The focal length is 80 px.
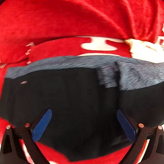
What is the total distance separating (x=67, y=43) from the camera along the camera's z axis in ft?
0.732

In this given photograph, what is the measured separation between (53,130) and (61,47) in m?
0.227

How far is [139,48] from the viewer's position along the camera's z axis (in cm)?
20.0

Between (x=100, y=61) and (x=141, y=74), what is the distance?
0.096 metres

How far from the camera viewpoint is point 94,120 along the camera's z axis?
0.130m

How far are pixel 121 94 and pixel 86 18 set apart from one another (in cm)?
20.9

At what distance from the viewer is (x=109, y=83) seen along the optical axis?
0.473 feet

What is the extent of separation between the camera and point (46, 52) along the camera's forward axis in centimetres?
22.2

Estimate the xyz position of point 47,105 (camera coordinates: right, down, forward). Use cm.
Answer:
(-7.7, 5.2, 15.4)

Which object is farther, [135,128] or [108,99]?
[108,99]

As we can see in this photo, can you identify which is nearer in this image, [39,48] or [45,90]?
[45,90]

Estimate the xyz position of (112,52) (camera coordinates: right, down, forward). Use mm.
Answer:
(94, -91, 212)

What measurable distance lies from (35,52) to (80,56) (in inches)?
7.22

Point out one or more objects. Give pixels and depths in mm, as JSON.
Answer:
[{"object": "pants", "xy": [78, 101], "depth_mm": 148}, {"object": "blue-grey patterned waistband", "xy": [139, 74], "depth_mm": 132}]

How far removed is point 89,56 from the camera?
0.562ft

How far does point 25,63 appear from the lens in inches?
9.68

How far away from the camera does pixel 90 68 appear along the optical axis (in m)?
0.165
